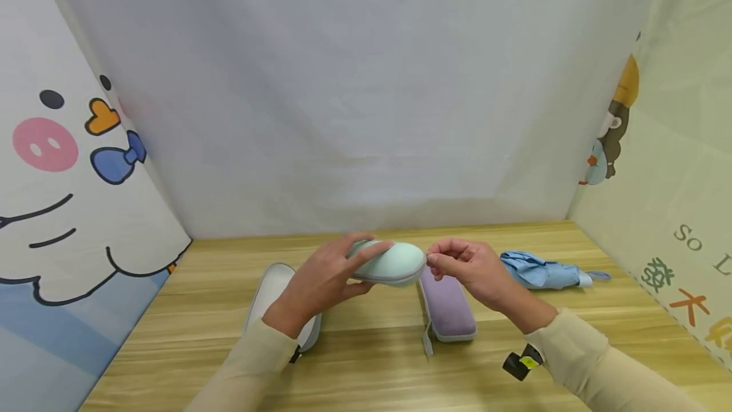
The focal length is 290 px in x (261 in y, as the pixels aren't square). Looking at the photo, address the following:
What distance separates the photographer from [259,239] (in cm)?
72.0

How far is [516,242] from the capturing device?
69.9 cm

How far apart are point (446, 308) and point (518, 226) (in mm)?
370

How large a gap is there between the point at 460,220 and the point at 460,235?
4.6 cm

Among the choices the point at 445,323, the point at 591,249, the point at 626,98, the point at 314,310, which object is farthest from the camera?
the point at 591,249

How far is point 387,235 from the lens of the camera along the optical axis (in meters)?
0.707

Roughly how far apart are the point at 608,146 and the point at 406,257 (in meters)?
0.598

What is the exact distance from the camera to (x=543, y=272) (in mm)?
576

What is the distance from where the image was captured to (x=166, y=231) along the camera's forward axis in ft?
2.197

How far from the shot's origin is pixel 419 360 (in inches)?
19.31

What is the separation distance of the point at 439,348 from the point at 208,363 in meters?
0.389

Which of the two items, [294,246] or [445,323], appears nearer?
[445,323]

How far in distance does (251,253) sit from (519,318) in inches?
22.45

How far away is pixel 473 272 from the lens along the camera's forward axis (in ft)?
1.227

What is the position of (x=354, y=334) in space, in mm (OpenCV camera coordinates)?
(-31, 260, 538)

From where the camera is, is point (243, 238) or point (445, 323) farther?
point (243, 238)

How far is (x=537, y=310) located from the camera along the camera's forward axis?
0.346 meters

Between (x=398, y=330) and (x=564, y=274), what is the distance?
0.349 metres

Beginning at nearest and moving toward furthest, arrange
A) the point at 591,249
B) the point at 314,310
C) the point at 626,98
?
the point at 314,310
the point at 626,98
the point at 591,249

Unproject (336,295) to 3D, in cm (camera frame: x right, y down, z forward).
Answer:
(-4.7, 13.2, 39.3)

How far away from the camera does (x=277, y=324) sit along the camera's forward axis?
37.5 cm

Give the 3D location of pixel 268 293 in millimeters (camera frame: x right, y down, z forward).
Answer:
(-200, 187, 569)
